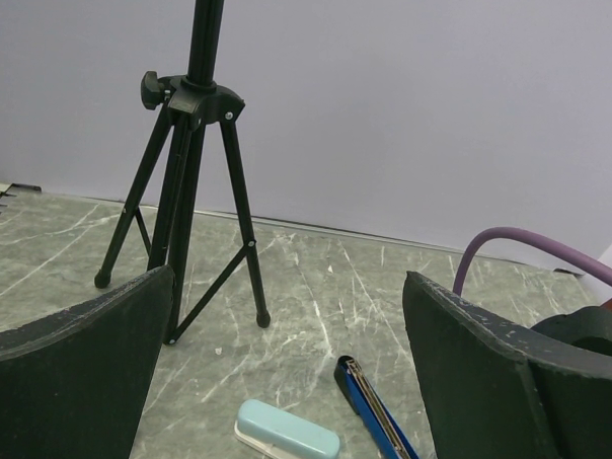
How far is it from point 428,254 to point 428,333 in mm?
703

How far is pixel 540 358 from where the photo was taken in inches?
2.80

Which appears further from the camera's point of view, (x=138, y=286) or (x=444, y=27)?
(x=444, y=27)

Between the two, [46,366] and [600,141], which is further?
[600,141]

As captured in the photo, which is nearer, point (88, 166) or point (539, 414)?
point (539, 414)

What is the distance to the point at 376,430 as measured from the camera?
1.419 ft

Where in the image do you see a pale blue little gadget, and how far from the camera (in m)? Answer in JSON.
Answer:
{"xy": [287, 444], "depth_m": 0.372}

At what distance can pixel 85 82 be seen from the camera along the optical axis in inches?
22.17

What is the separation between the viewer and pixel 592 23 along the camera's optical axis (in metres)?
0.60

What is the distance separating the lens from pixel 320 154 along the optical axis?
68.8cm

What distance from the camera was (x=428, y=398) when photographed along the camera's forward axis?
118 millimetres

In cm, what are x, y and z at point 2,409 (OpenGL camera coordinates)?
(-5.1, -3.0, -6.5)

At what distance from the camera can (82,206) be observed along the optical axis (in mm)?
626

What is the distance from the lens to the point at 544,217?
813mm

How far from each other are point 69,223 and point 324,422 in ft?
1.52

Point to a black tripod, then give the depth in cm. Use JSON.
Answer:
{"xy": [199, 108], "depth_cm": 28.4}

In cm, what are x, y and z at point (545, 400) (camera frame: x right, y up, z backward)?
(3.8, -2.7, -6.2)

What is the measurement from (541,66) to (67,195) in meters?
0.81

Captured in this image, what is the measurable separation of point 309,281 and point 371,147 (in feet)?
0.84
